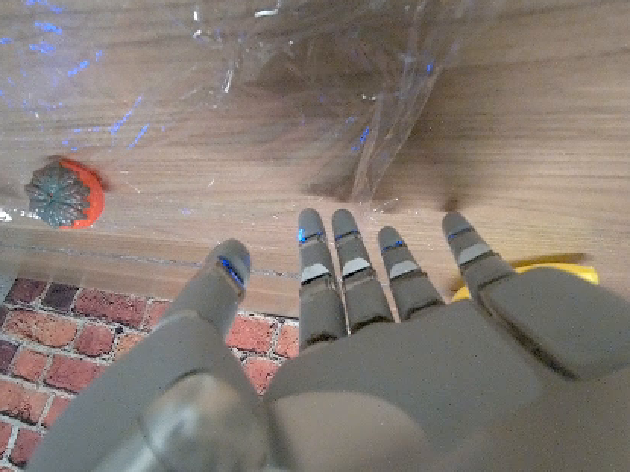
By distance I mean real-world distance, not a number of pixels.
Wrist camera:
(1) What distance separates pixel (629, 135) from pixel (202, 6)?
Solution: 164 mm.
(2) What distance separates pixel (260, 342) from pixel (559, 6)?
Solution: 629 mm.
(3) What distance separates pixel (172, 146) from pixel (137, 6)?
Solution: 78 mm.
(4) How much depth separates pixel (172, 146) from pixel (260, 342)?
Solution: 452 mm.
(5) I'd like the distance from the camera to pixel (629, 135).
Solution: 127 mm.
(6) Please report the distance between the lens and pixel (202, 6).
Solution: 118 mm.
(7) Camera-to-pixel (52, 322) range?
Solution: 784 mm.
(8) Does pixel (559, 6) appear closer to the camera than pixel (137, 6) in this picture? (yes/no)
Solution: Yes.
